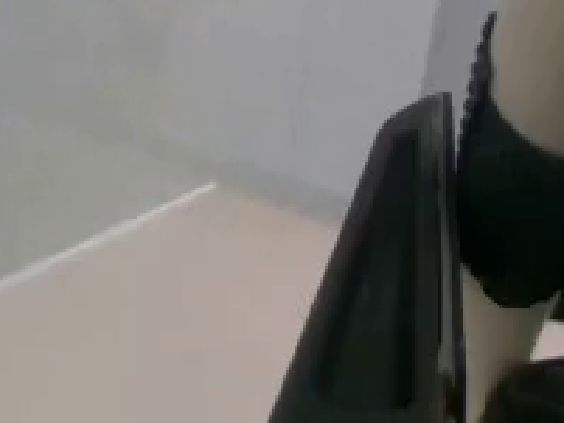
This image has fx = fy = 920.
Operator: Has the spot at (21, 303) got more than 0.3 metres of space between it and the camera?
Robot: Yes.
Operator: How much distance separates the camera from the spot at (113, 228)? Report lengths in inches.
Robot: I'd say 33.8 inches.
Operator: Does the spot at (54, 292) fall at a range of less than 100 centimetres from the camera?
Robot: Yes.
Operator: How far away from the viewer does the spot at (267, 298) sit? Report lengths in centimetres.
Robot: About 80.6 centimetres from the camera.
